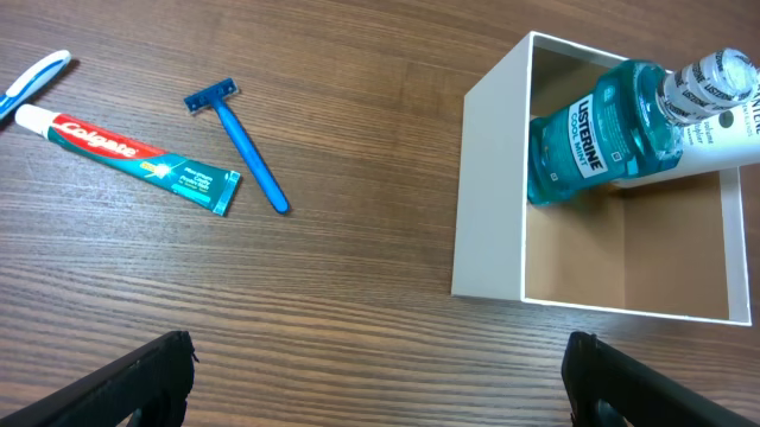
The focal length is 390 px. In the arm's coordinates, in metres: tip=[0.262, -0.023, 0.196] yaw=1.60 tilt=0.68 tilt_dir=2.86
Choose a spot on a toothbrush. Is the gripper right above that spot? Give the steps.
Toothbrush: pixel (33, 81)
Spot straight below the gripper: (314, 306)
Error right in the picture: about -0.203 m
Error up in the picture: about 0.156 m
Picture right, in the arm's axes = (cos(yaw), sin(yaw)) = (cos(1.60), sin(1.60)) = (-0.029, 1.000)
Picture up, in the arm's axes = (-sin(yaw), cos(yaw)) = (-1.000, -0.029)
Move = error right * picture right + error up * picture up = -0.203 * (-0.029, 1.000) + 0.156 * (-1.000, -0.029) = (-0.150, -0.208) m
Goal = tip + move = (0.262, -0.023) + (-0.150, -0.208) = (0.112, -0.231) m
Length of the move = sqrt((-0.150)^2 + (-0.208)^2) = 0.256 m
Lined up (within 0.02 m)? 0.256 >= 0.02, so no
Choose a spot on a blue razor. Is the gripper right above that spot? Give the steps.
Blue razor: pixel (244, 141)
Spot straight below the gripper: (314, 306)
Error right in the picture: about -0.058 m
Error up in the picture: about 0.123 m
Picture right, in the arm's axes = (cos(yaw), sin(yaw)) = (cos(1.60), sin(1.60)) = (-0.029, 1.000)
Picture up, in the arm's axes = (-sin(yaw), cos(yaw)) = (-1.000, -0.029)
Move = error right * picture right + error up * picture up = -0.058 * (-0.029, 1.000) + 0.123 * (-1.000, -0.029) = (-0.121, -0.062) m
Goal = tip + move = (0.262, -0.023) + (-0.121, -0.062) = (0.141, -0.085) m
Length of the move = sqrt((-0.121)^2 + (-0.062)^2) = 0.136 m
Lined up (within 0.02 m)? 0.136 >= 0.02, so no
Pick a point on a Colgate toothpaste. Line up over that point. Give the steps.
Colgate toothpaste: pixel (125, 150)
Spot straight below the gripper: (314, 306)
Error right in the picture: about -0.138 m
Error up in the picture: about 0.109 m
Picture right, in the arm's axes = (cos(yaw), sin(yaw)) = (cos(1.60), sin(1.60)) = (-0.029, 1.000)
Picture up, in the arm's axes = (-sin(yaw), cos(yaw)) = (-1.000, -0.029)
Move = error right * picture right + error up * picture up = -0.138 * (-0.029, 1.000) + 0.109 * (-1.000, -0.029) = (-0.105, -0.141) m
Goal = tip + move = (0.262, -0.023) + (-0.105, -0.141) = (0.157, -0.164) m
Length of the move = sqrt((-0.105)^2 + (-0.141)^2) = 0.176 m
Lined up before moving (within 0.02 m)? 0.176 >= 0.02, so no
